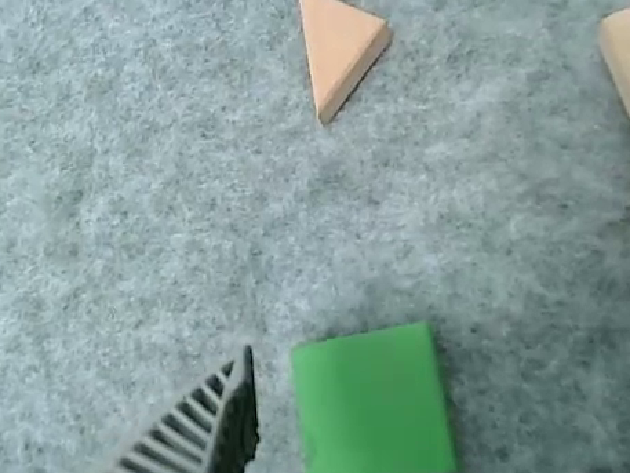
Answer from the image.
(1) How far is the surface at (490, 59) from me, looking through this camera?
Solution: roughly 17.2 cm
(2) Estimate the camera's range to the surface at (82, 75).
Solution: roughly 21.6 cm
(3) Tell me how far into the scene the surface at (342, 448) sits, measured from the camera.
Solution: roughly 14.1 cm
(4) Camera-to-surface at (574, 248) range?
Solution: roughly 14.8 cm
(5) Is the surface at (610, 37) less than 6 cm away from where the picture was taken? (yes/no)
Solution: no
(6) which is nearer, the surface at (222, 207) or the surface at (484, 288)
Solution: the surface at (484, 288)
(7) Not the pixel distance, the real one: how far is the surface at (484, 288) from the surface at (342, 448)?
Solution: roughly 5.2 cm
